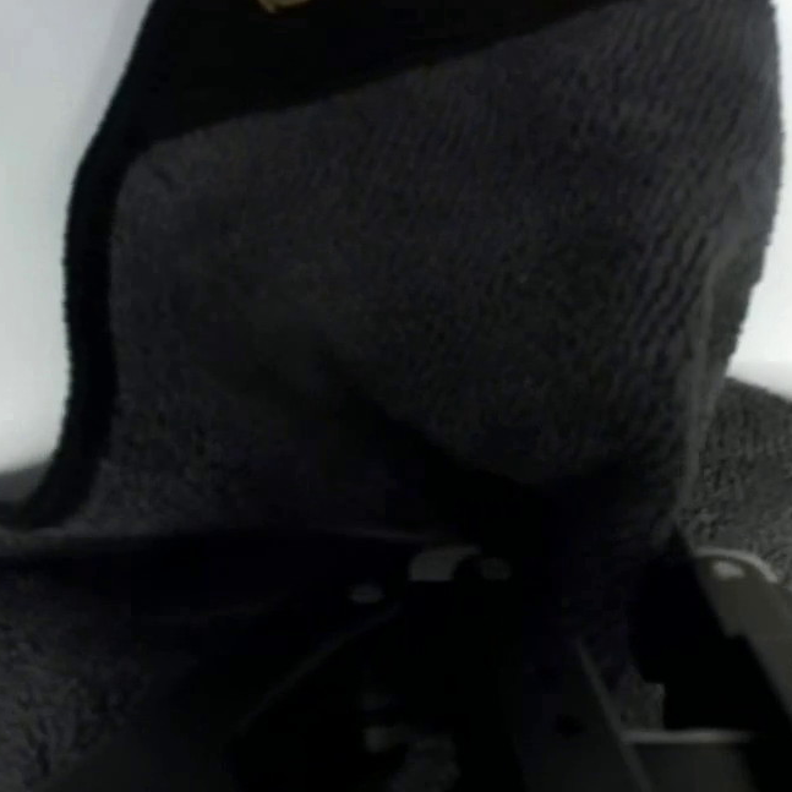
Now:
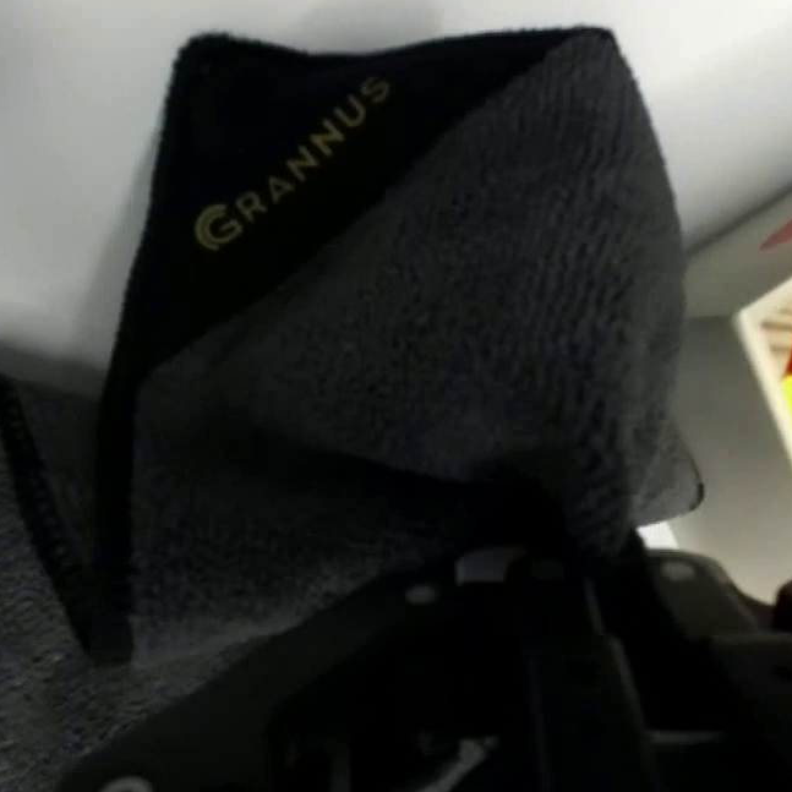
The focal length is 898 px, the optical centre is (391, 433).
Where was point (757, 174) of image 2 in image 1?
out of view
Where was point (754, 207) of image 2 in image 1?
out of view
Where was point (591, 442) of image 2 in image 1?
moved
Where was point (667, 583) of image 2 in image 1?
on the gripper
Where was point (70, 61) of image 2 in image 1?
out of view
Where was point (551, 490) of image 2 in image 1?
on the gripper
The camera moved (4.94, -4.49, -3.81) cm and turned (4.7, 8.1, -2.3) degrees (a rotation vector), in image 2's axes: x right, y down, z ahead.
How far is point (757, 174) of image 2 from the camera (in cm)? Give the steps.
In image 1: out of view, so can't triangulate
Estimated depth ≈ 25.9 cm
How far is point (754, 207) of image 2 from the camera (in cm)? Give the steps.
In image 1: out of view, so can't triangulate
Estimated depth ≈ 26.1 cm
